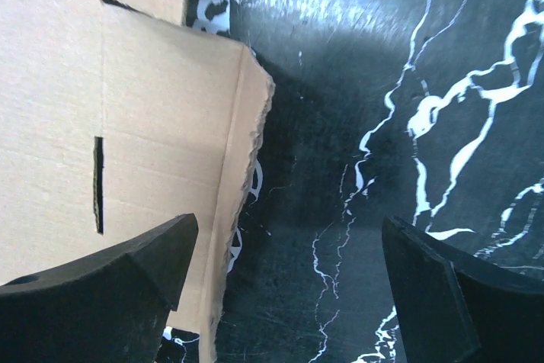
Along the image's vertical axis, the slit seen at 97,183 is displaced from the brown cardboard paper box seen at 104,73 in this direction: down.
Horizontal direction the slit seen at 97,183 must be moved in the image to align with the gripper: right.
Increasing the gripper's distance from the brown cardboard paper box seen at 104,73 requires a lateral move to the right.
